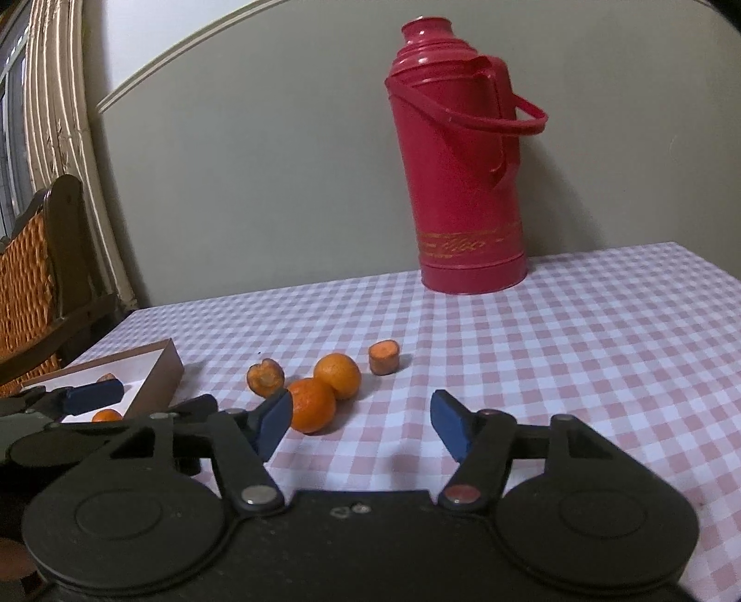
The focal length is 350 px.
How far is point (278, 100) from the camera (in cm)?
49.7
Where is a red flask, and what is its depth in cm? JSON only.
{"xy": [454, 101], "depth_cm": 32.4}
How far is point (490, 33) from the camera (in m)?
0.374
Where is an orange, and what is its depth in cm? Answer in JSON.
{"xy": [315, 404], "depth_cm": 23.6}
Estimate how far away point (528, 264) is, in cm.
46.2
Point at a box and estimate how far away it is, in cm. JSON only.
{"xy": [158, 371], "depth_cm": 31.1}
